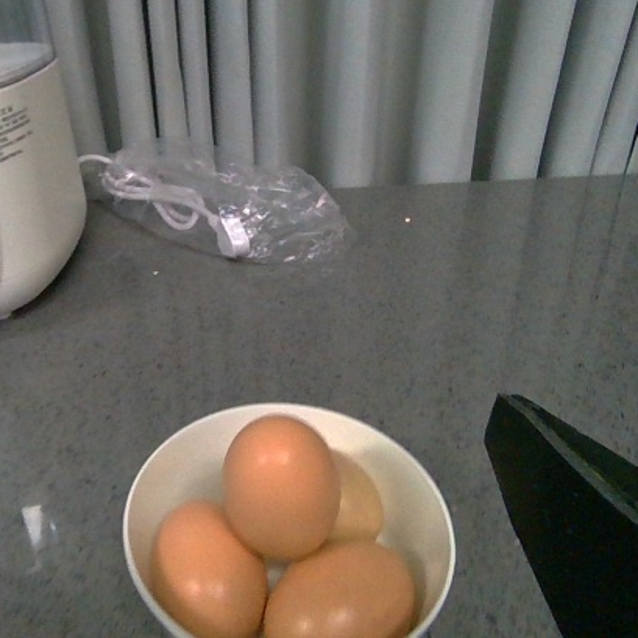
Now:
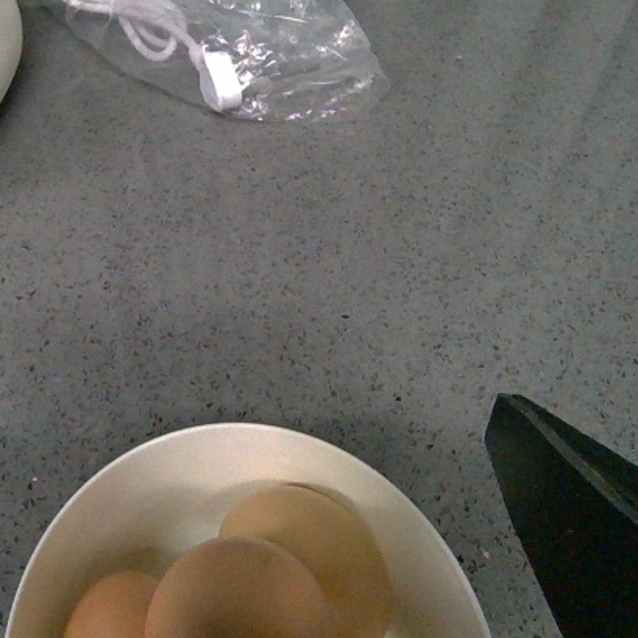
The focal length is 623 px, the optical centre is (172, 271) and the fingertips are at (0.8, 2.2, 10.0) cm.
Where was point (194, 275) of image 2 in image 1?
[224, 356]
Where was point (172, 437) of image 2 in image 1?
[222, 414]
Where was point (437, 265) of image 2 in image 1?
[402, 343]
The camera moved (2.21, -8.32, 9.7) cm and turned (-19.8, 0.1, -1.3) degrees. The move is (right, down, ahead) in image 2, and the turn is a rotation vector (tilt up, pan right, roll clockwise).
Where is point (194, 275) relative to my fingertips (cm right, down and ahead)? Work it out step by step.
Match in image 1: (224, 356)
Lens distortion: small
Without the rotation = (224, 356) rotated by (19.8, -0.1, 1.3) degrees = (224, 139)
Parallax in y = 139 − 275 = -136 px
Pixels from centre = 139 − 271 = -132 px
Depth = (focal length × move down − pixels from centre × move ahead) / parallax = (623 × (-8.32) − (-132) × 9.7) / (-136) = (-5183.36 − (-1280.4)) / (-136) = -3902.96 / (-136) = 28.7 cm
Right of the camera = (x − centre x) × depth / focal length = (194 − 172) × 28.7 / 623 = 1.0 cm
Down from the camera = (y − centre y) × depth / focal length = (275 − 271) × 28.7 / 623 = 0.2 cm
Offset = (right, down, depth) − fingertips = (1.0, 0.2, 28.7) − (0.8, 2.2, 10.0) = (0.2, -2.0, 18.7) cm
Between the fingers? no
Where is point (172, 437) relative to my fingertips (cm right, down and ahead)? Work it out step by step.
Match in image 1: (222, 414)
Lens distortion: small
Without the rotation = (222, 414) rotated by (19.8, -0.1, 1.3) degrees = (219, 197)
Parallax in y = 197 − 437 = -240 px
Pixels from centre = 197 − 271 = -74 px
Depth = (focal length × move down − pixels from centre × move ahead) / parallax = (623 × (-8.32) − (-74) × 9.7) / (-240) = (-5183.36 − (-717.8)) / (-240) = -4465.56 / (-240) = 18.6 cm
Right of the camera = (x − centre x) × depth / focal length = (172 − 172) × 18.6 / 623 = 0.0 cm
Down from the camera = (y − centre y) × depth / focal length = (437 − 271) × 18.6 / 623 = 5.0 cm
Offset = (right, down, depth) − fingertips = (0.0, 5.0, 18.6) − (0.8, 2.2, 10.0) = (-0.8, 2.8, 8.6) cm
Between the fingers? no
